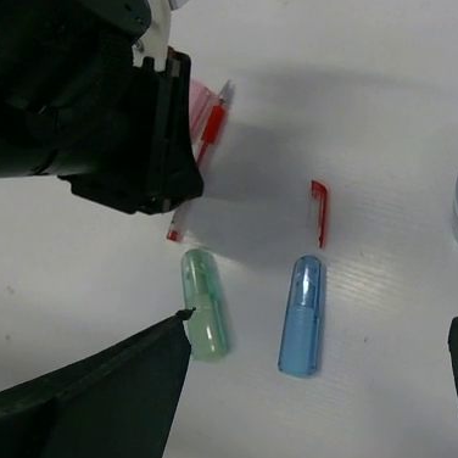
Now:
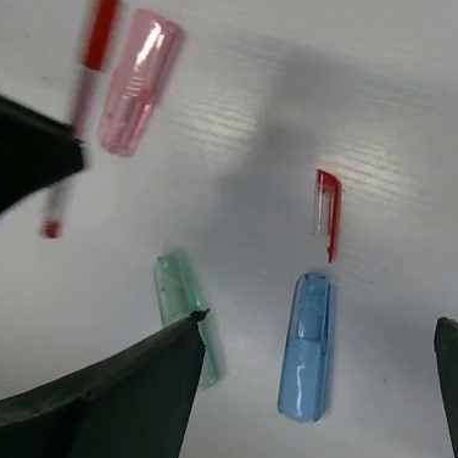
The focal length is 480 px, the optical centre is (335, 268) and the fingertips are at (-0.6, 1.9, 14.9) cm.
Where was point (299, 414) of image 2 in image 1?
[296, 370]
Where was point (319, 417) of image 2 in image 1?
[313, 371]
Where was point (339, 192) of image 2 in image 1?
[327, 195]
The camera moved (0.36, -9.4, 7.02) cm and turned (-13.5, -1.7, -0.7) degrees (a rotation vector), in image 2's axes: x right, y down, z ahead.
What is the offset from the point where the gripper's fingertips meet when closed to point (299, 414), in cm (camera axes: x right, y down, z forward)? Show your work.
Match in image 1: (296, 370)
Lens distortion: small
Without the rotation = (296, 370) rotated by (13.5, 1.7, 0.7) degrees = (311, 255)
Disparity in y = 255 - 414 = -159 px
Pixels from centre = 255 - 268 = -13 px
Depth = (focal length * move down - pixels from centre * move ahead) / disparity = (480 * (-9.4) - (-13) * 7.02) / (-159) = (-4512 - (-91.26)) / (-159) = -4420.74 / (-159) = 27.8 cm
Right of the camera = (x - centre x) * depth / focal length = (299 - 335) * 27.8 / 480 = -2.1 cm
Down from the camera = (y - centre y) * depth / focal length = (414 - 268) * 27.8 / 480 = 8.5 cm
Offset = (right, down, depth) - fingertips = (-2.1, 8.5, 27.8) - (-0.6, 1.9, 14.9) = (-1.5, 6.6, 12.9) cm
Would the fingertips close on that exact spot? no
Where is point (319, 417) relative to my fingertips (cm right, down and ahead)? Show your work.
Match in image 1: (313, 371)
Lens distortion: small
Without the rotation = (313, 371) rotated by (13.5, 1.7, 0.7) degrees = (327, 256)
Disparity in y = 256 - 417 = -161 px
Pixels from centre = 256 - 268 = -12 px
Depth = (focal length * move down - pixels from centre * move ahead) / disparity = (480 * (-9.4) - (-12) * 7.02) / (-161) = (-4512 - (-84.24)) / (-161) = -4427.76 / (-161) = 27.5 cm
Right of the camera = (x - centre x) * depth / focal length = (319 - 335) * 27.5 / 480 = -0.9 cm
Down from the camera = (y - centre y) * depth / focal length = (417 - 268) * 27.5 / 480 = 8.5 cm
Offset = (right, down, depth) - fingertips = (-0.9, 8.5, 27.5) - (-0.6, 1.9, 14.9) = (-0.3, 6.6, 12.6) cm
Would the fingertips close on that exact spot? no
